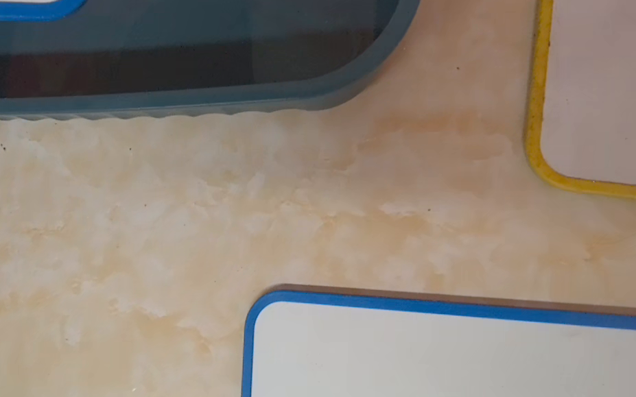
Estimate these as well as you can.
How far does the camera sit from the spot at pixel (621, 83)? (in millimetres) The depth is 253 mm.
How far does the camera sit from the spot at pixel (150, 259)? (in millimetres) The depth is 267 mm.
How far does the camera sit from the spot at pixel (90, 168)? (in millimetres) The depth is 279 mm.
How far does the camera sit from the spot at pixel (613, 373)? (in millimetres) The depth is 239 mm.
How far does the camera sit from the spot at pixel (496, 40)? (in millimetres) The depth is 264 mm.
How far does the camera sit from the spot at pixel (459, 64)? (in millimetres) The depth is 264 mm.
